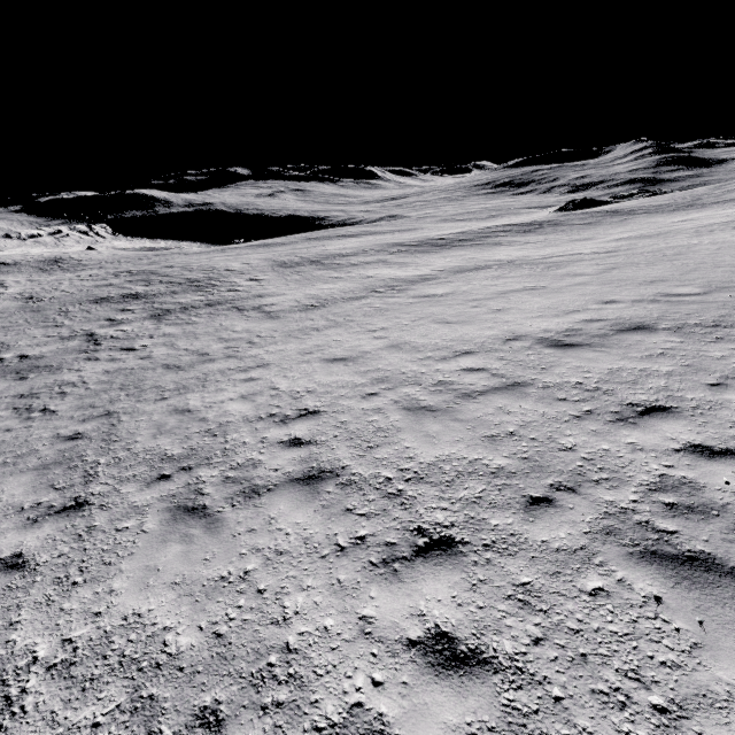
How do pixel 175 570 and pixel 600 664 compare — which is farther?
pixel 175 570

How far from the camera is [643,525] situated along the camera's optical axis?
12.4 ft

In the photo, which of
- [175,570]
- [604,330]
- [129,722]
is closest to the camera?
[129,722]

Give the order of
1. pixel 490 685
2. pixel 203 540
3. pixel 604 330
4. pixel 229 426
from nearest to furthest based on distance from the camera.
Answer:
pixel 490 685 → pixel 203 540 → pixel 229 426 → pixel 604 330

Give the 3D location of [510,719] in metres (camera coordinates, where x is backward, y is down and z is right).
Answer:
(-2.56, 2.45, 1.00)

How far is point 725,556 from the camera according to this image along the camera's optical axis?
335 cm

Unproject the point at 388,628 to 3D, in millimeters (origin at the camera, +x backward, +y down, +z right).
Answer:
(-3277, 2330, 189)

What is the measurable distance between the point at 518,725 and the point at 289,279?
85.1ft

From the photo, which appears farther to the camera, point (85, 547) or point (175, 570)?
point (85, 547)

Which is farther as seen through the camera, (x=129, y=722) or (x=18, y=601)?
(x=18, y=601)

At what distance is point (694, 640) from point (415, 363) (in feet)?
22.2

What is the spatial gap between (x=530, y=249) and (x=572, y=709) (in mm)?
28361

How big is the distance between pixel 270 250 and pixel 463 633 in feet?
212

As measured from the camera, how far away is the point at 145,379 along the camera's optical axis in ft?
38.4

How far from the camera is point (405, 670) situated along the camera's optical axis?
9.69 ft

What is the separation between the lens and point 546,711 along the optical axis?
8.43 ft

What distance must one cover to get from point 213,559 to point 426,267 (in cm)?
2345

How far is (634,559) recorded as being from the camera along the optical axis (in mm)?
3469

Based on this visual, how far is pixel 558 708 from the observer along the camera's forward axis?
8.44ft

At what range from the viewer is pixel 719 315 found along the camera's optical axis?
27.9ft

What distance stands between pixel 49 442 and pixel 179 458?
4.20m

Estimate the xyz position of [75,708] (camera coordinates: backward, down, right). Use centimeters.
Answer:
(-315, 292, -251)

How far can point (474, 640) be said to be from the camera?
3.07m
